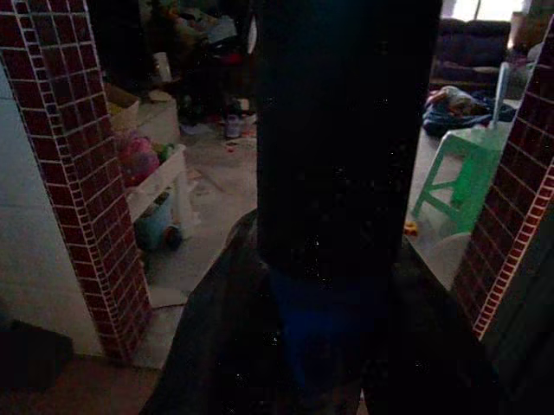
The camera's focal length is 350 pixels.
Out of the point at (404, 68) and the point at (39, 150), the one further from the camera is the point at (39, 150).
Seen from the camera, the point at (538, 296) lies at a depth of 672 millimetres.
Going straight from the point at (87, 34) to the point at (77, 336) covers 750 millimetres.
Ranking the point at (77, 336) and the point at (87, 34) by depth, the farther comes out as the point at (77, 336).
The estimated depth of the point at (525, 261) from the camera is 658 millimetres.
